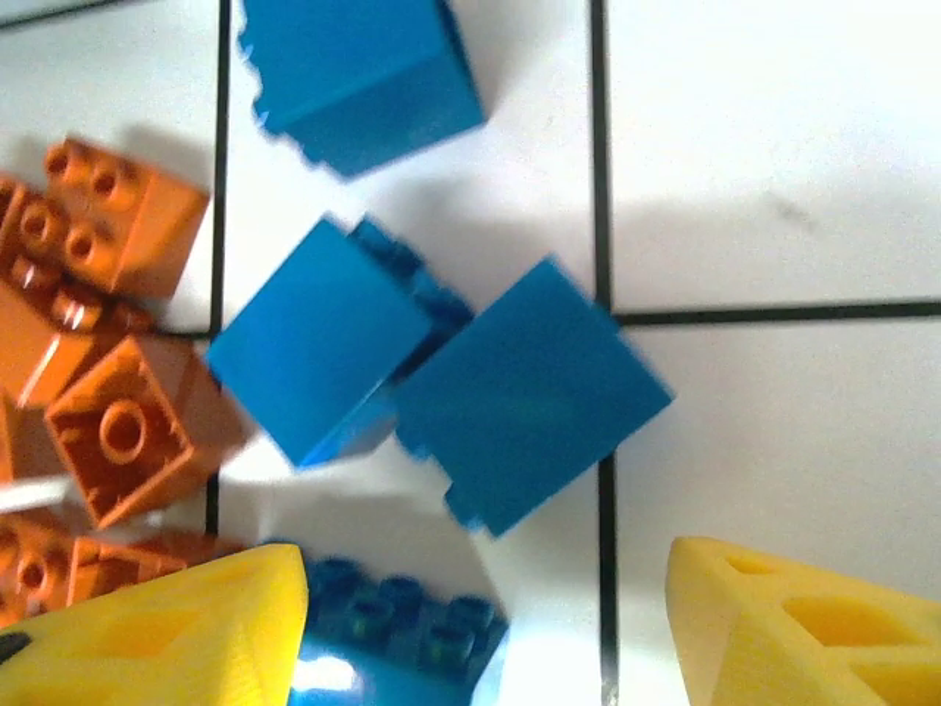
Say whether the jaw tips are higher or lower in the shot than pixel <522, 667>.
The jaw tips are higher in the shot.
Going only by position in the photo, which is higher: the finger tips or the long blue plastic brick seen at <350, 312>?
In the photo, the long blue plastic brick seen at <350, 312> appears higher than the finger tips.
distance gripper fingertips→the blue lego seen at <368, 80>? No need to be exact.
My estimate: 4 in.
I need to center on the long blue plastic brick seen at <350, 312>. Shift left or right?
My answer: left.
